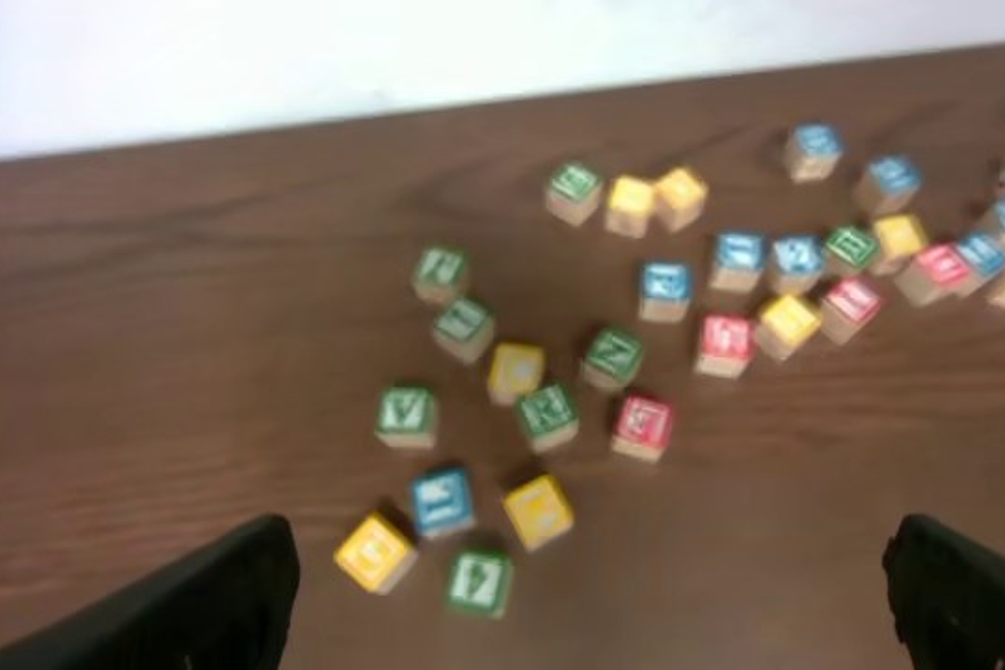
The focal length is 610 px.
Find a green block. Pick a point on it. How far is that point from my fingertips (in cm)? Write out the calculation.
Where the fingertips would meet: pixel (580, 550), depth ≈ 9.5 cm
Green block: pixel (479, 579), depth ≈ 33.8 cm
Ahead = object depth - fingertip depth = 33.8 - 9.5 = 24.3 cm
Right of the fingertips ≈ -5.9 cm
Down from the fingertips ≈ 10.3 cm
Straight-line distance = √(ahead² + right² + down²) = √(24.3² + (-5.9)² + 10.3²) = 27.0 cm
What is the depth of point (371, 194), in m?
0.49
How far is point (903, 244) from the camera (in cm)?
44.6
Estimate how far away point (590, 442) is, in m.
0.41
